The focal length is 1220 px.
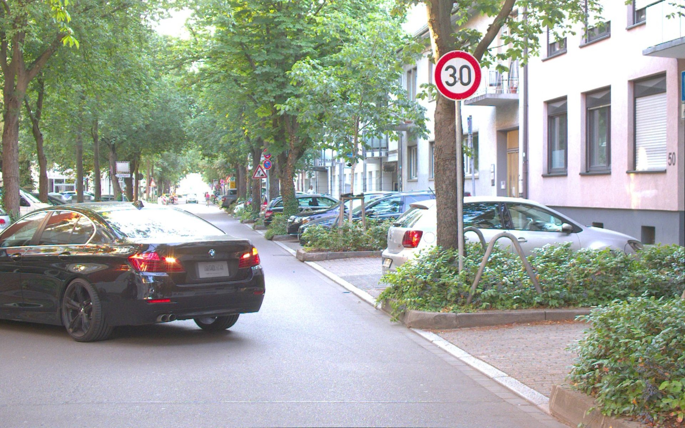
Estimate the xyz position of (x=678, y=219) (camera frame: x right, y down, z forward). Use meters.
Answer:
(6.56, 0.19, 23.69)

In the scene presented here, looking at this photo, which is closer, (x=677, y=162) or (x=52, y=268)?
(x=52, y=268)

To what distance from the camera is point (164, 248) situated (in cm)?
1203

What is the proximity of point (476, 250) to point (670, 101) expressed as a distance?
10.5 m

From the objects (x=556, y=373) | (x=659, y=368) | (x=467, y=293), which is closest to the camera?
(x=659, y=368)

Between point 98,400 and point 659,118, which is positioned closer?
point 98,400

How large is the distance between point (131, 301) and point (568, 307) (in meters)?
5.22

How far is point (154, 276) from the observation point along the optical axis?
1197cm

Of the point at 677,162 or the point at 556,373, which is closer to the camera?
the point at 556,373

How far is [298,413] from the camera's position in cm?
857

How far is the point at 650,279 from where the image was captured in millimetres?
14628

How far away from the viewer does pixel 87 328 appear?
41.4 ft

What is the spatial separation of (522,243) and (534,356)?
579 cm

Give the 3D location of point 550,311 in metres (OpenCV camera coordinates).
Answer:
(2.43, 1.17, 14.15)

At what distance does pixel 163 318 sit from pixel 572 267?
6.19 meters

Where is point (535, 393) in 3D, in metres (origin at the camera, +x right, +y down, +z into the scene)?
(1.52, 1.42, 9.49)

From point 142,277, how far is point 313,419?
4.30 metres

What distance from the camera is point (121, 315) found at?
1247cm

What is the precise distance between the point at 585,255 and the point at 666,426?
899 cm

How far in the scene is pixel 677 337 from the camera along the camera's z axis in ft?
24.1

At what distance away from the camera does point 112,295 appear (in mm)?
12104

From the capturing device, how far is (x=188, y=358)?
1137 cm

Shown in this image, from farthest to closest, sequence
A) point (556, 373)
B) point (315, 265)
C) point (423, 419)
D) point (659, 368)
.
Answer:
point (315, 265)
point (556, 373)
point (423, 419)
point (659, 368)
